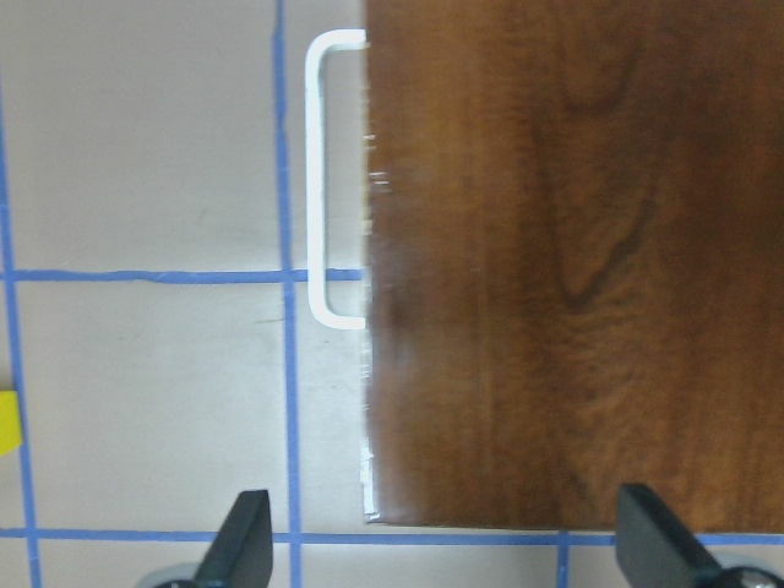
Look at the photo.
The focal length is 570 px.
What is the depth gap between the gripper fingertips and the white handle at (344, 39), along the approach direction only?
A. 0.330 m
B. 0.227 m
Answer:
A.
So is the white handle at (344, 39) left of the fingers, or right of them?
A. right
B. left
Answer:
B.
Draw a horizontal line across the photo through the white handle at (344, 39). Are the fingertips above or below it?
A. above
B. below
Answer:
B.
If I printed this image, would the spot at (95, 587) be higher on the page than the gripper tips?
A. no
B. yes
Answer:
A.
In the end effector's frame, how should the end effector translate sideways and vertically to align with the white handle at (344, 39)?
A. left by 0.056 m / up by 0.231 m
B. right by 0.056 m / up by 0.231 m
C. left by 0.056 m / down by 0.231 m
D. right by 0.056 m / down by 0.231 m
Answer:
A.
